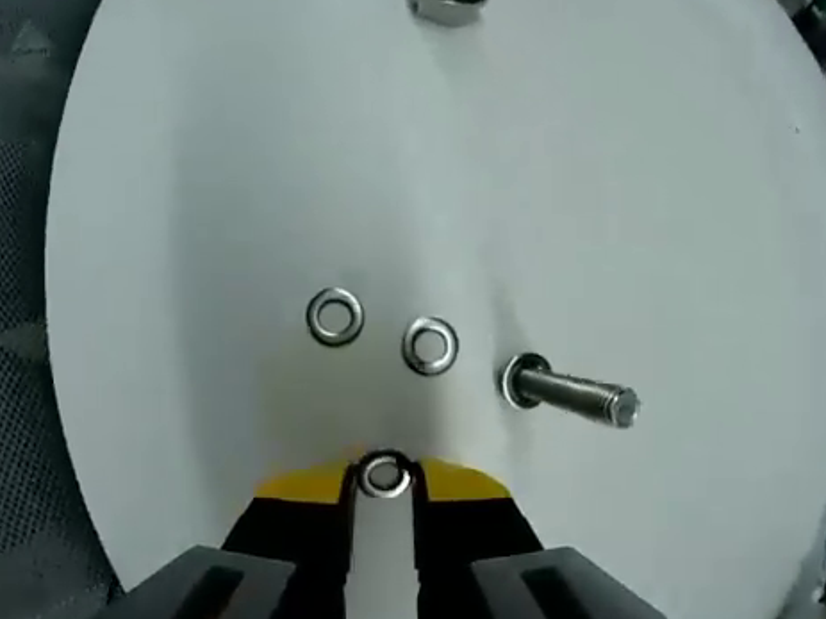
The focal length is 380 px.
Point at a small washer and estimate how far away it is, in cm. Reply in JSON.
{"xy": [332, 297], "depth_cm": 12.7}
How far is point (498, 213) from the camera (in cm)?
13.2
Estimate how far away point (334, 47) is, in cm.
13.8
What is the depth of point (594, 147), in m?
0.137
